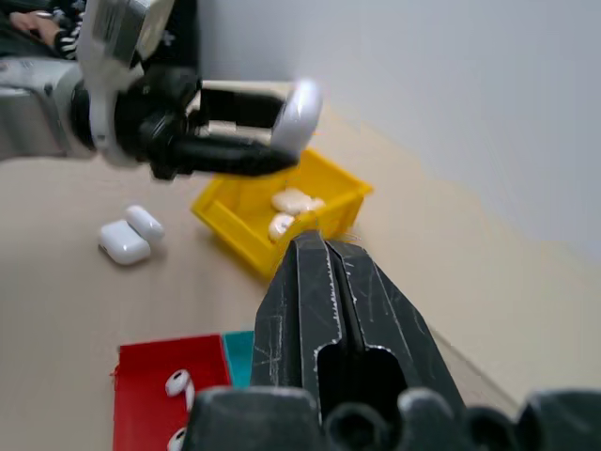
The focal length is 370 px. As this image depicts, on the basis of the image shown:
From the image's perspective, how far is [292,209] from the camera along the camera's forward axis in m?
0.462

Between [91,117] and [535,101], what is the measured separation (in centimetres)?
62.8

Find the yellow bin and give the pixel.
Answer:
(282,221)

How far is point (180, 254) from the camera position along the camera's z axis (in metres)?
0.380

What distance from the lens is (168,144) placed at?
22.0 cm

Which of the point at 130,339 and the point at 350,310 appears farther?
the point at 130,339

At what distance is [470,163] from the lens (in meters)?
0.677

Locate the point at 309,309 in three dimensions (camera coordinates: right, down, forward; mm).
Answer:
(2, 15, 63)

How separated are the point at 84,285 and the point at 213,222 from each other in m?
0.131

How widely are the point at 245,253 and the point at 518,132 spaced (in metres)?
0.515

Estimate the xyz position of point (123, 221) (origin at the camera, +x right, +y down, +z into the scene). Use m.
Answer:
(-0.174, -0.002, 0.370)

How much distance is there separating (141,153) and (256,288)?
0.180 metres

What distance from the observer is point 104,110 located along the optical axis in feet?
0.736

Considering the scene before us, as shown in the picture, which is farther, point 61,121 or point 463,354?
point 463,354

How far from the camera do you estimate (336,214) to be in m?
0.415

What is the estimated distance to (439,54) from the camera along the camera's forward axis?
669mm

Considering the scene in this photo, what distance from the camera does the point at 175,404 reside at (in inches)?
10.18

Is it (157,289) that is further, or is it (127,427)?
(157,289)
